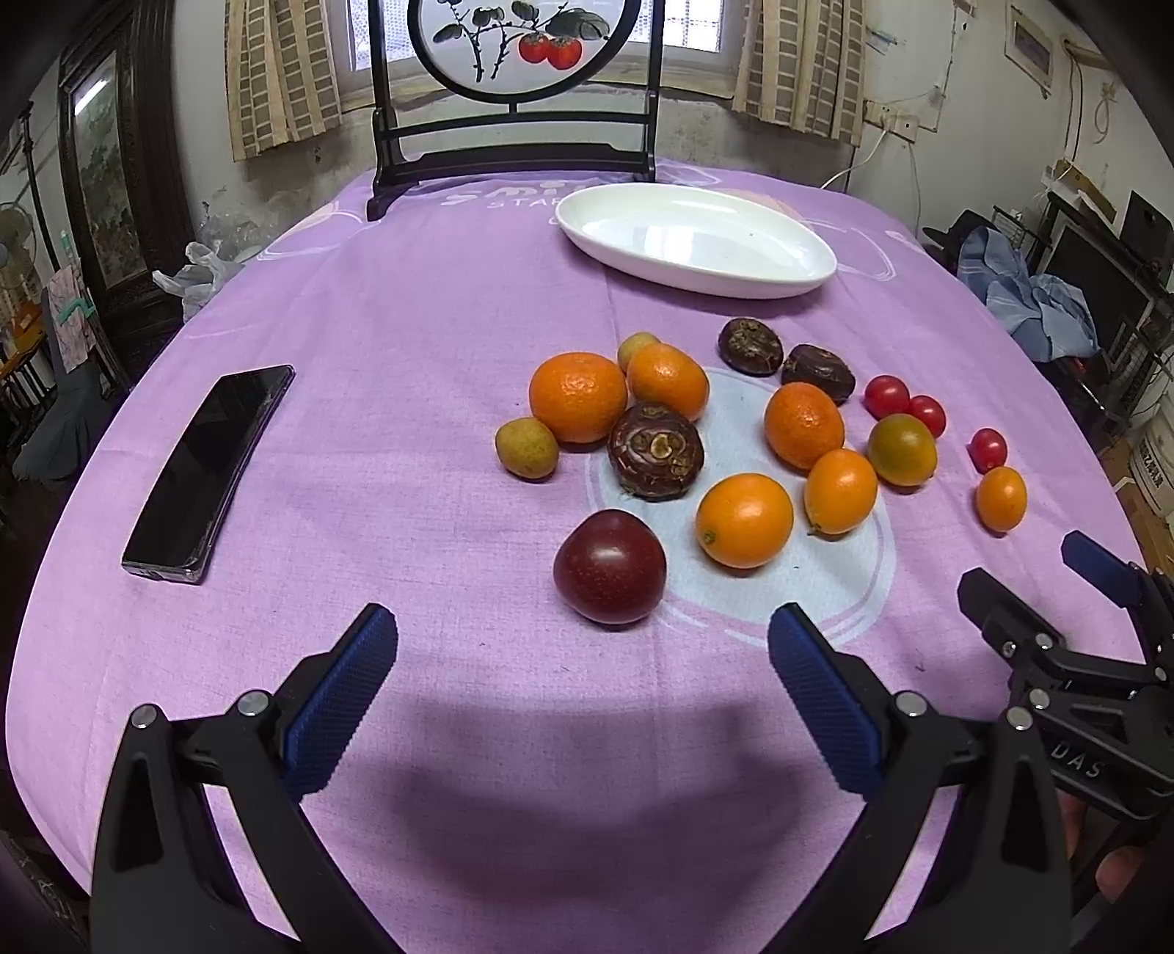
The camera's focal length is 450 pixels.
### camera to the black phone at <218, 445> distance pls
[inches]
8 in

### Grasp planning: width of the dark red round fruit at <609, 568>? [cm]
4 cm

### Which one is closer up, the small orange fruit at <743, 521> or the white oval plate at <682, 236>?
The small orange fruit

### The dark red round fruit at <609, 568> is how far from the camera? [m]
0.14 m

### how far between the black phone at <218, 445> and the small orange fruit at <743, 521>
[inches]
11 in

